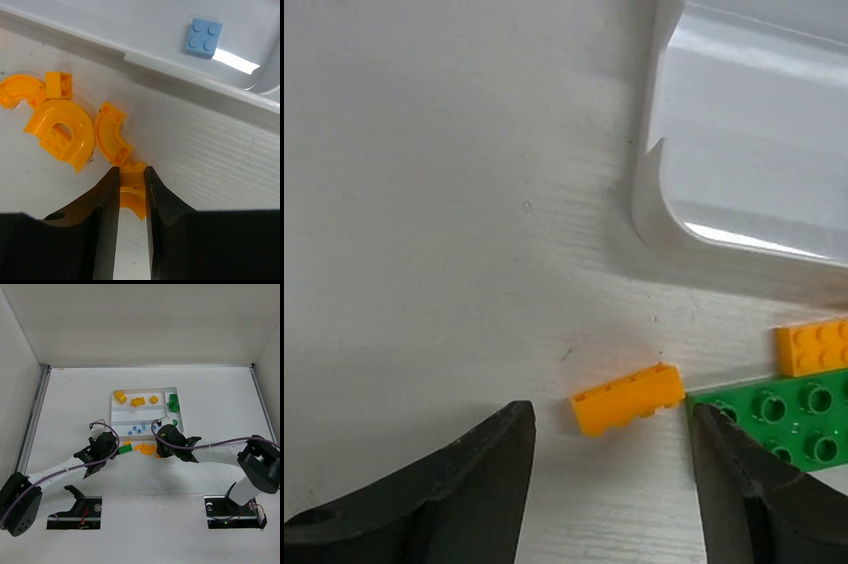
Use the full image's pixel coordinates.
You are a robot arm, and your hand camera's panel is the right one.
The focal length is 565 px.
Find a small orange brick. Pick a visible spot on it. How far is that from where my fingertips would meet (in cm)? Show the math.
Where the fingertips would meet: at (620, 415), depth ≈ 14.9 cm
Small orange brick: at (627, 399), depth ≈ 16.2 cm
Ahead = object depth - fingertip depth = 16.2 - 14.9 = 1.3 cm
Right of the fingertips ≈ 0.1 cm
Down from the fingertips ≈ -0.3 cm
Distance = √(ahead² + right² + down²) = √(1.3² + 0.1² + (-0.3)²) = 1.3 cm
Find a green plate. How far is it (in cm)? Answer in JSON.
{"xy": [798, 418], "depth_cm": 17.7}
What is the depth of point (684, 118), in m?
0.172
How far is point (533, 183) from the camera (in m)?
0.166
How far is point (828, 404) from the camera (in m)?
0.178
